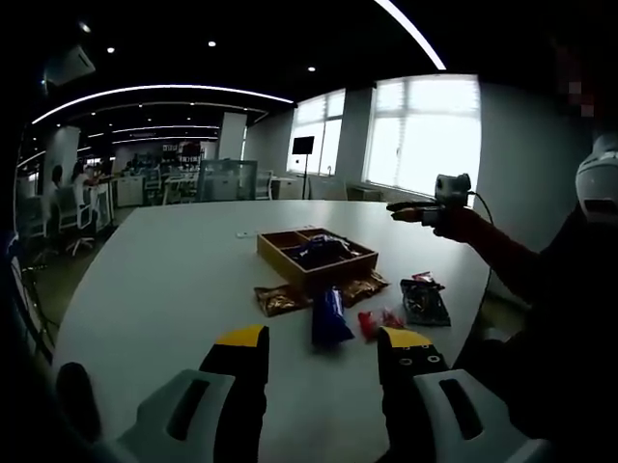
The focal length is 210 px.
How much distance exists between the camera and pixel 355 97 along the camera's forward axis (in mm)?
2847

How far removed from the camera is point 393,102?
2.40 meters

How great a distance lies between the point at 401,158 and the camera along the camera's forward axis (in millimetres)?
2501

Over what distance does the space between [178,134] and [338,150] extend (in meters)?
4.89

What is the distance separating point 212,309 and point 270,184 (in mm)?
3391

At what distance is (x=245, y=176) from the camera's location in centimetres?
133.0

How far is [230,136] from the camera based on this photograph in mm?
4620

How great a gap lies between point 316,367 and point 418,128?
287.8cm

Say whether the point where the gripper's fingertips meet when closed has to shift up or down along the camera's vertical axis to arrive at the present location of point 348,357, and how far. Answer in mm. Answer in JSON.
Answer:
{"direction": "down", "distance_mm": 99}

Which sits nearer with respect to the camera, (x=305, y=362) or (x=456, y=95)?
(x=305, y=362)

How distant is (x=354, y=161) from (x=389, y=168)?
630 millimetres

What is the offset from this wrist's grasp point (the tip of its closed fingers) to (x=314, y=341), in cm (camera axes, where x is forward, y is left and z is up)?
(10.4, 0.5, -8.3)

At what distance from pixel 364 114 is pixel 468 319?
129.84 inches

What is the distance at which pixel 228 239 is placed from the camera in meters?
0.53

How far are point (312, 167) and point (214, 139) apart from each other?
3.46 metres

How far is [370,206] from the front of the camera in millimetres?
1499

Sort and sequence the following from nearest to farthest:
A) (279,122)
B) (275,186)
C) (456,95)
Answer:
(456,95), (275,186), (279,122)

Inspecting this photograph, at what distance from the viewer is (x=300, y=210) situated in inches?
40.37

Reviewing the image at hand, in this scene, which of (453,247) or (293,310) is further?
(453,247)

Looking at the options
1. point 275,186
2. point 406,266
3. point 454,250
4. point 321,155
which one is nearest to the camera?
point 406,266

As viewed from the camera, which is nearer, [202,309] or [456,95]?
[202,309]

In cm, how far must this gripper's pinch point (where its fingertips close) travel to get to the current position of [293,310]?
18.5

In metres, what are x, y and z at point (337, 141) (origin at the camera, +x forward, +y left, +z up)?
(3.356, -0.309, 1.678)

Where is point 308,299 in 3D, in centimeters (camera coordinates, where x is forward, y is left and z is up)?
(32.3, 1.9, -10.7)

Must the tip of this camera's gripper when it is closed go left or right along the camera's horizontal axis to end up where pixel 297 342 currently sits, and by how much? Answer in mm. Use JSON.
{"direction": "left", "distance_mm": 26}

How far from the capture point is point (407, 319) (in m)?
0.29

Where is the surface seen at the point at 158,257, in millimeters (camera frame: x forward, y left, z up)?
(359, 375, -51)
